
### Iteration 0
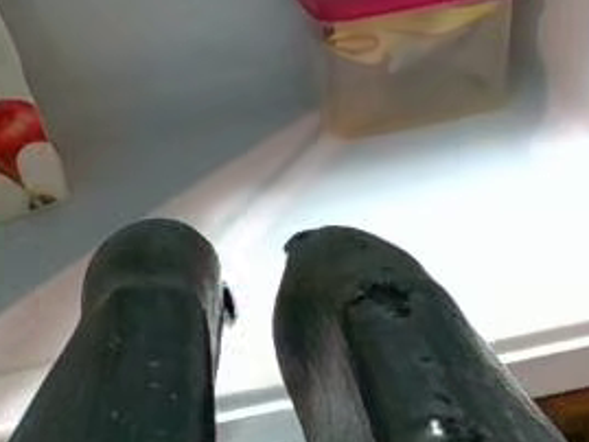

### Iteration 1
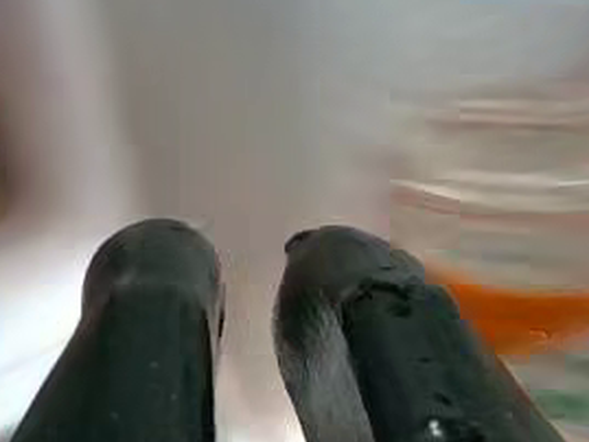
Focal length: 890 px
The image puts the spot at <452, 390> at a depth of 6.8 centimetres.
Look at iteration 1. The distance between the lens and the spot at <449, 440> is 6.4 centimetres.
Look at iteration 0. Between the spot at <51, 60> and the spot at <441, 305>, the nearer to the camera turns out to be the spot at <441, 305>.
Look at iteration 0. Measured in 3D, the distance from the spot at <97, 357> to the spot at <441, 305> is 3.0 centimetres.
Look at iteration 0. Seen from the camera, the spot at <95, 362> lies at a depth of 6.9 centimetres.
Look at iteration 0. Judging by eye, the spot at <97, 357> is 7.0 centimetres from the camera.
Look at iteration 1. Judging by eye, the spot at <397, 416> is 6.7 centimetres from the camera.
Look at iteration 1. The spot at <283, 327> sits 9.5 centimetres from the camera.
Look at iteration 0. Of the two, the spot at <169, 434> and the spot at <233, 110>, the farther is the spot at <233, 110>.
